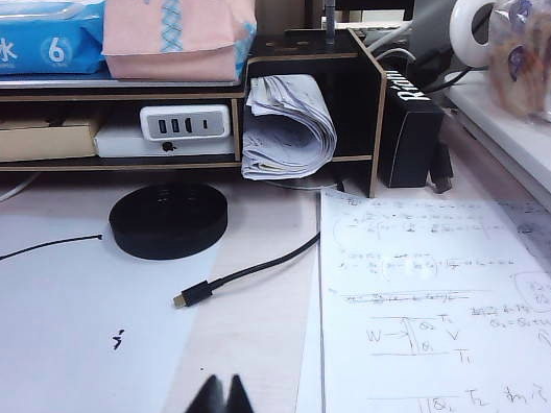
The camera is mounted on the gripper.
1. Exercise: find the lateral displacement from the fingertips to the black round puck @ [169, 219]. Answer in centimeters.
Left: 8.4 centimeters.
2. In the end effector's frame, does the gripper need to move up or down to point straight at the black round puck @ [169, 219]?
Down.
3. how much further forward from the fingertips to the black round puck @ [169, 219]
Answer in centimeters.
27.1 centimeters.
